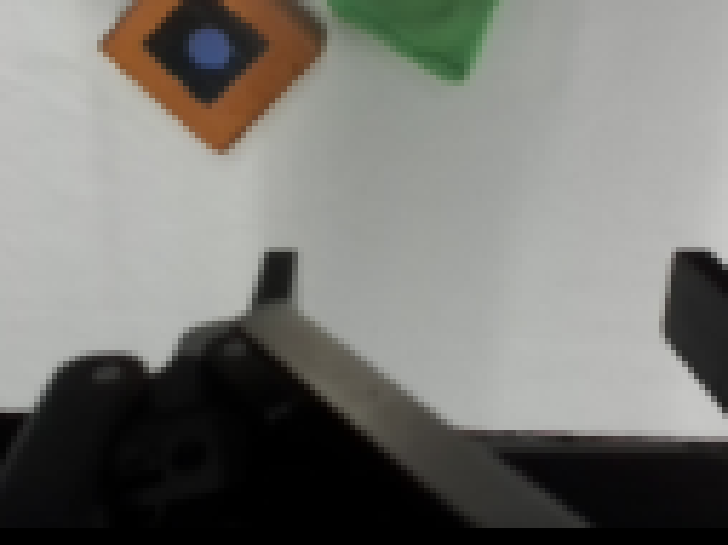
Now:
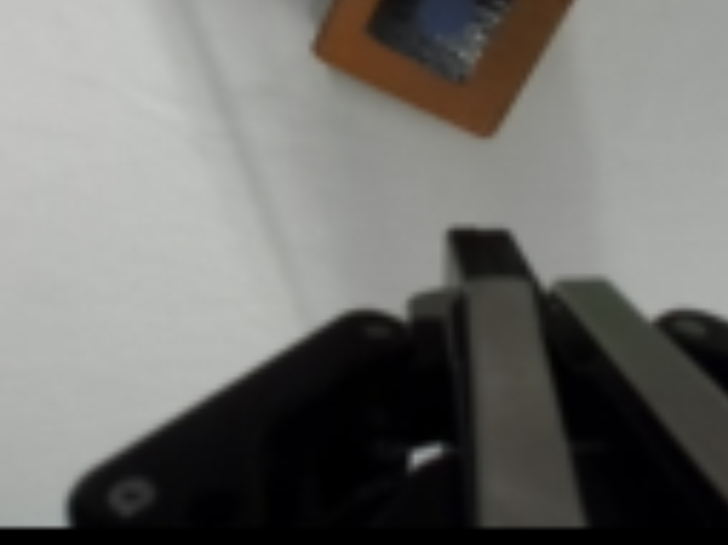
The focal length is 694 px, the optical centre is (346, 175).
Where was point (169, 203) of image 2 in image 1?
out of view
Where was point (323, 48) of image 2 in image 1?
[108, 47]
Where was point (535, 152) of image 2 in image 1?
[265, 175]
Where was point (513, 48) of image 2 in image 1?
[251, 92]
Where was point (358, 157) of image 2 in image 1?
[125, 138]
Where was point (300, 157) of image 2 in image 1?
[78, 124]
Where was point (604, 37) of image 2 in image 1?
[334, 104]
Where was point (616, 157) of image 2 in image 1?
[323, 197]
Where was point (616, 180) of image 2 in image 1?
[319, 214]
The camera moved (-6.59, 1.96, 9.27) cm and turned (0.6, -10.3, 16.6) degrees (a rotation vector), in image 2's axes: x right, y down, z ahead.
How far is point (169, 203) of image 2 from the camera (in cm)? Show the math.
Match in image 1: out of view, so can't triangulate
Depth by eye ≈ 38.0 cm
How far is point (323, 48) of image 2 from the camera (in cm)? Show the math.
Match in image 1: (108, 47)
Lens distortion: small
Without the rotation = (108, 47) rotated by (-0.6, 10.3, -16.6) degrees = (215, 113)
Parallax in x = 215 − 323 = -108 px
Pixels from centre = 215 − 346 = -131 px
Depth = (focal length × move right − pixels from centre × move ahead) ÷ parallax = (694 × (-6.59) − (-131) × 9.27) ÷ (-108) = (-4573.46 − (-1214.37)) ÷ (-108) = -3359.09 ÷ (-108) = 31.1 cm
